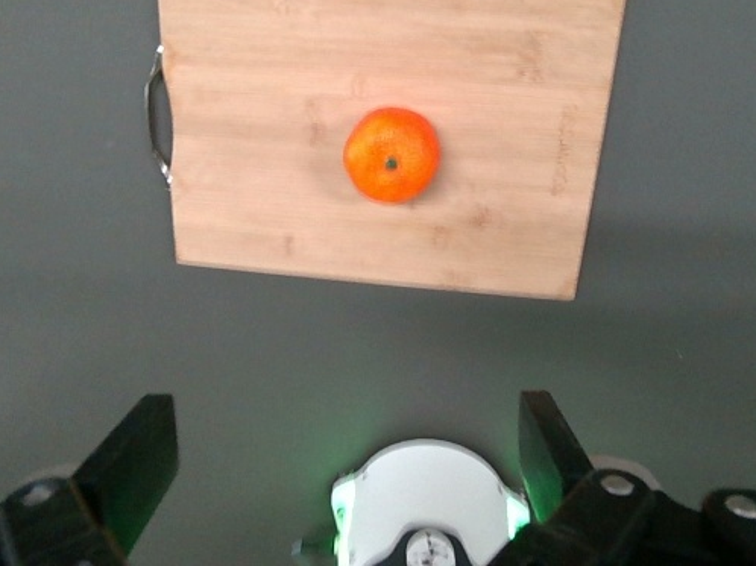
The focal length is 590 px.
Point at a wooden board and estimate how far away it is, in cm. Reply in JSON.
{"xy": [283, 53], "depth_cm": 43.1}
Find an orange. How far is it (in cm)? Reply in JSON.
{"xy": [390, 157], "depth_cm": 39.1}
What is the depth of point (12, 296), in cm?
53.2
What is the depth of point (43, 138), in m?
0.481
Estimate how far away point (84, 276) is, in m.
0.518
